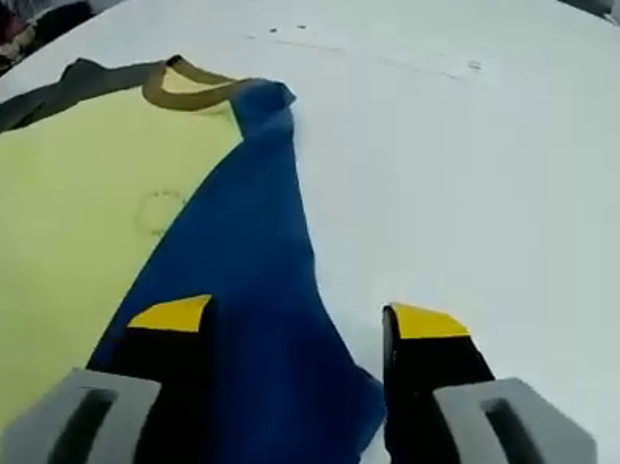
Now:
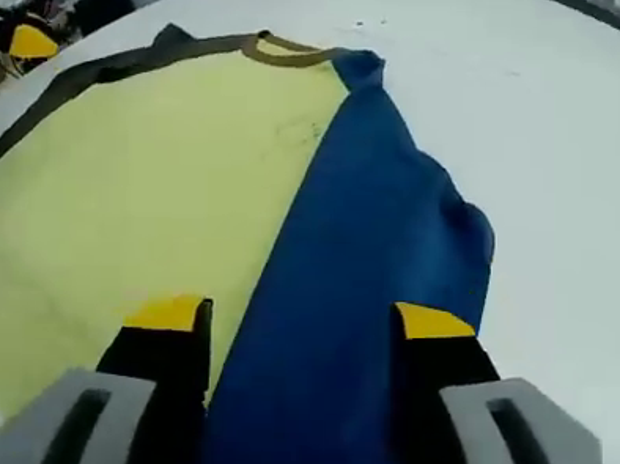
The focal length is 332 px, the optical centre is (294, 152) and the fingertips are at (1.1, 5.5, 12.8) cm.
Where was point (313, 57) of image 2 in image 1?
[214, 94]
